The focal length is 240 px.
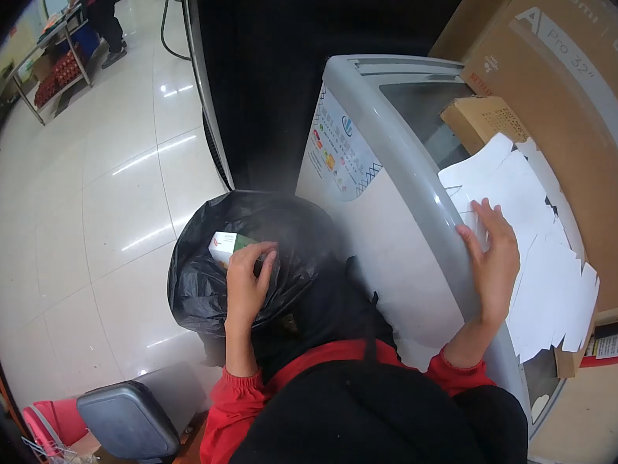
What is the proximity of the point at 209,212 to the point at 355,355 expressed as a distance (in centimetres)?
47.1

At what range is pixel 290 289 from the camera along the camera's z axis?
44.5 centimetres

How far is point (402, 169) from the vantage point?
0.323 metres

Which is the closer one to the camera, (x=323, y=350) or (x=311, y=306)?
(x=323, y=350)

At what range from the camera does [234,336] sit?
328 mm

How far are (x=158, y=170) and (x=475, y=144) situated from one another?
4.320 feet

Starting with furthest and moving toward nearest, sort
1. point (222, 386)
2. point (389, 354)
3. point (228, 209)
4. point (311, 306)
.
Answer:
point (228, 209) → point (311, 306) → point (389, 354) → point (222, 386)

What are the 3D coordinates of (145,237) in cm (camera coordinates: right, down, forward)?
(-81.5, 2.6, 100.6)

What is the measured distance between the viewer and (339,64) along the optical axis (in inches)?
13.56

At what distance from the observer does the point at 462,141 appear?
346mm

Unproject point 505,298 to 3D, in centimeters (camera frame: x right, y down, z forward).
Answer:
(23.2, 8.0, 20.8)

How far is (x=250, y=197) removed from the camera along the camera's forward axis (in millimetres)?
596

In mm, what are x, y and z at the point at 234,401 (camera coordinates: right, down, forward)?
(-120, 262, 295)

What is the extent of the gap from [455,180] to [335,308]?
1.079ft

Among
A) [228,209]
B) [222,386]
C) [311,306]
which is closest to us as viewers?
[222,386]

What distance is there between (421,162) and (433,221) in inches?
3.39

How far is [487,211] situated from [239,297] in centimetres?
37.7

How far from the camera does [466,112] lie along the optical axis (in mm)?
317

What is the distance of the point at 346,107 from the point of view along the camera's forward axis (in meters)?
0.374

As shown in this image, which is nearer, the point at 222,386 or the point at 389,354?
the point at 222,386

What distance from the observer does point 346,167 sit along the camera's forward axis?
0.464 meters

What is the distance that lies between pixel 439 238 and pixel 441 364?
0.650ft
